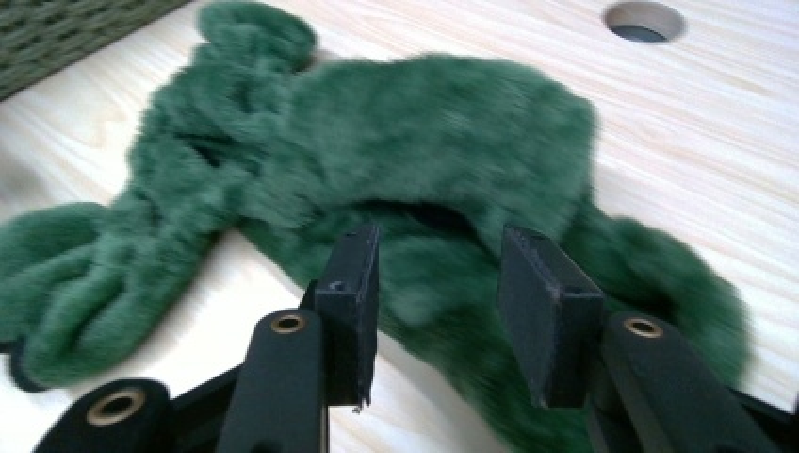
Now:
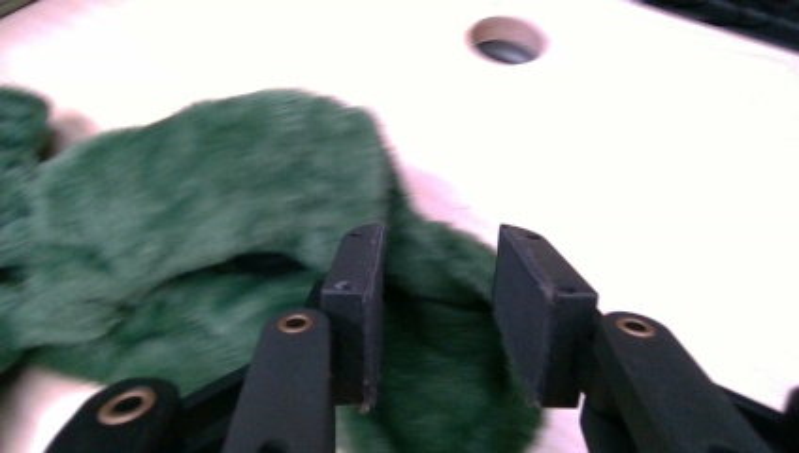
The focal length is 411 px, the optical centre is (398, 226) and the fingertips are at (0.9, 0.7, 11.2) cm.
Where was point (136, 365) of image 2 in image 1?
[310, 264]
